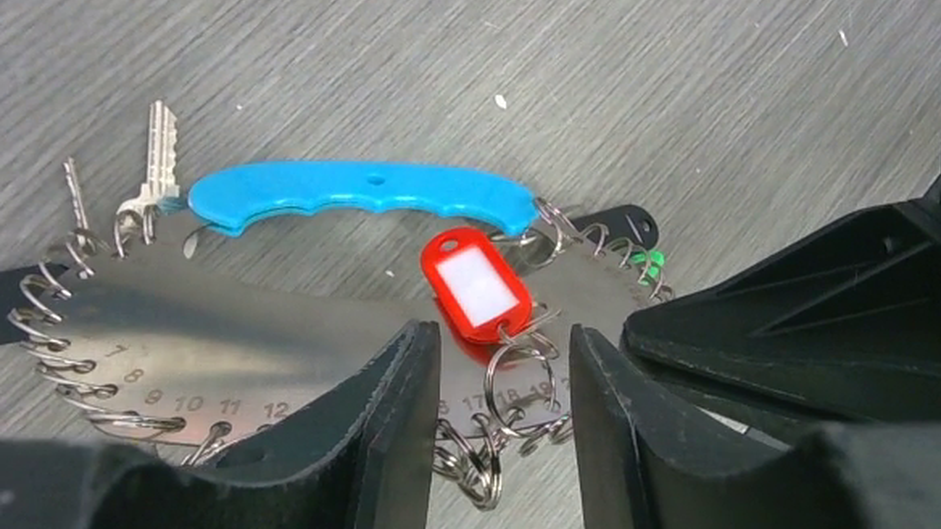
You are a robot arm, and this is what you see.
Q1. If the arm adds an item to the left end of the row formed by the red-tagged key located at [480, 292] and the bare silver key located at [158, 191], which one does it go next to, the bare silver key located at [158, 191] or the red-tagged key located at [480, 292]?
A1. the bare silver key

Q2. Which direction, left or right from the camera's perspective, does the red-tagged key located at [480, 292] travel if someone pushes it directly away from the bare silver key located at [158, 191]?
A2. right

Q3. Treating the image as a 2D array with row 0 at the bottom, is the bare silver key located at [158, 191] in a higher-numbered row than the red-tagged key located at [480, 292]?
A3. yes

